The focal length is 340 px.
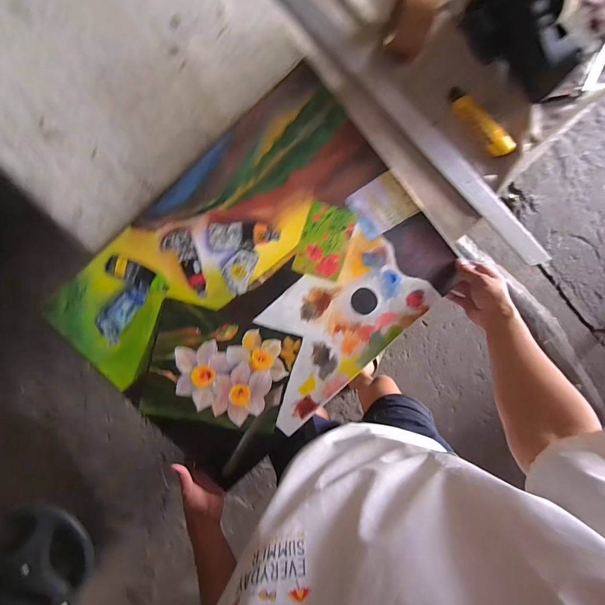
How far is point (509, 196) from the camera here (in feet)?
4.95

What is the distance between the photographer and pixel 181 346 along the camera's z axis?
0.58m

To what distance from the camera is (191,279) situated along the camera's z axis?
577 millimetres

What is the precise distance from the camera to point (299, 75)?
59.3cm

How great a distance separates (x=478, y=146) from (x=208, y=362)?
1.992ft

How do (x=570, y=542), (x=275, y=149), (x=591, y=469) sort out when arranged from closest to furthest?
(x=570, y=542)
(x=591, y=469)
(x=275, y=149)

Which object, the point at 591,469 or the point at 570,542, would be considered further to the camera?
the point at 591,469

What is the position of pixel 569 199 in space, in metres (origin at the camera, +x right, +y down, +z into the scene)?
(1.084, -0.402, 1.560)

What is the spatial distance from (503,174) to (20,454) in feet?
6.37

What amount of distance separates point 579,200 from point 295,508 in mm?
1779

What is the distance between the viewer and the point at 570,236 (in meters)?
1.56

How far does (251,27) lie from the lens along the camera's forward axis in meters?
0.60

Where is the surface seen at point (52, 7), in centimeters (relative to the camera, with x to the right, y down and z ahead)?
(-38.9, -44.7, 55.2)

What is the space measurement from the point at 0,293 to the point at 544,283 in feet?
7.29

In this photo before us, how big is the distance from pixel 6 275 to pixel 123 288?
107.9 cm

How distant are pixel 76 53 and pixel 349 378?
695 millimetres

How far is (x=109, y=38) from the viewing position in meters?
0.56

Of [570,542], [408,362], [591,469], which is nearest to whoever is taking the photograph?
[570,542]

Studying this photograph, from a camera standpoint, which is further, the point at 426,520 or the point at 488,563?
the point at 426,520

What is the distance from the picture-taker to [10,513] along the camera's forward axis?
1.27 m

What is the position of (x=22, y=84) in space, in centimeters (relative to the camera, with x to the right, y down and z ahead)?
(-44.2, -33.5, 54.3)

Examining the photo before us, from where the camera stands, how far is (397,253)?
63.8 cm
